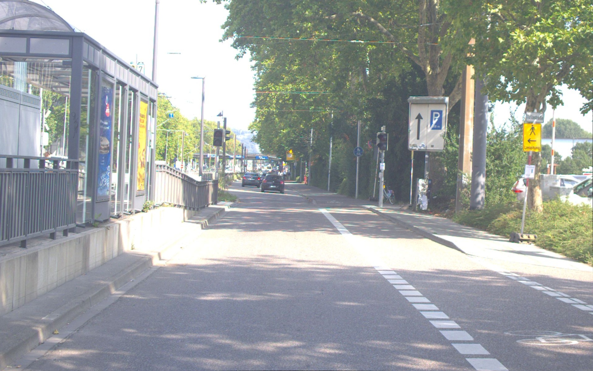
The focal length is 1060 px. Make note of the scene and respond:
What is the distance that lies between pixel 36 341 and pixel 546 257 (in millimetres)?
12335

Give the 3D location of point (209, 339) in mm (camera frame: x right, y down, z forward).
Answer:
(-725, 1337, 9035)

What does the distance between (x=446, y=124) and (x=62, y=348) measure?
1258 inches

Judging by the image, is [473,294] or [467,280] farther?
[467,280]

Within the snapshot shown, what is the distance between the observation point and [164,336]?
30.0ft

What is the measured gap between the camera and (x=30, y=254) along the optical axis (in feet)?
33.8

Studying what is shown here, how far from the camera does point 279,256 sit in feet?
58.7

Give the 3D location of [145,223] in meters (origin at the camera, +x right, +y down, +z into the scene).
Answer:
(-2.61, 0.72, 18.50)

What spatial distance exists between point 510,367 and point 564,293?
16.8 ft

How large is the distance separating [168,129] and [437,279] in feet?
30.6

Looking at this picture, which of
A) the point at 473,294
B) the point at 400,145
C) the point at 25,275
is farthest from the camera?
the point at 400,145

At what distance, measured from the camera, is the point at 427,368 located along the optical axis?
7927mm

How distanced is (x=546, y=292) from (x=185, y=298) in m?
4.47

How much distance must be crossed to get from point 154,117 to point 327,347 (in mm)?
11939

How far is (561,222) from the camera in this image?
959 inches

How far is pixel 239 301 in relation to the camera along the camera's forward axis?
38.4 feet

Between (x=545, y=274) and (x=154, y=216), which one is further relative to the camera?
(x=154, y=216)

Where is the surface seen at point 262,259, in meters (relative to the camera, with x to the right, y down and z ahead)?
(-0.52, 1.24, 17.14)

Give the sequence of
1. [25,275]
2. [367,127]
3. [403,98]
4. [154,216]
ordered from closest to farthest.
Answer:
1. [25,275]
2. [154,216]
3. [403,98]
4. [367,127]

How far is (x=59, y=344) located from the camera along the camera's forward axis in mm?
8713

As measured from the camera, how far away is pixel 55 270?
11.5 metres

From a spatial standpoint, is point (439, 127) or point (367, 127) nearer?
point (439, 127)

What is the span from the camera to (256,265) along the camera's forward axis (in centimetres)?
1624
